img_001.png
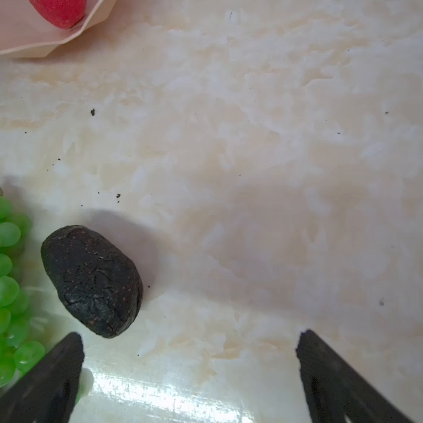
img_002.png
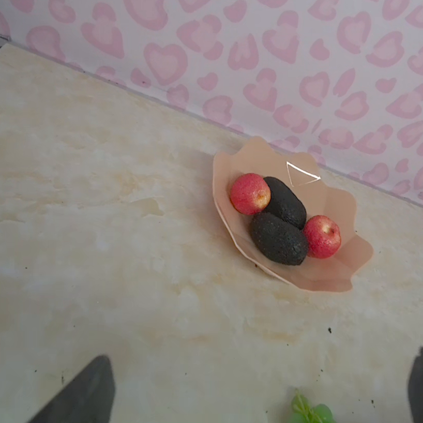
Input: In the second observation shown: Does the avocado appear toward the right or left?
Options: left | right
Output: right
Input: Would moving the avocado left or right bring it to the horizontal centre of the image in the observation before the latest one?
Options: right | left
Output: right
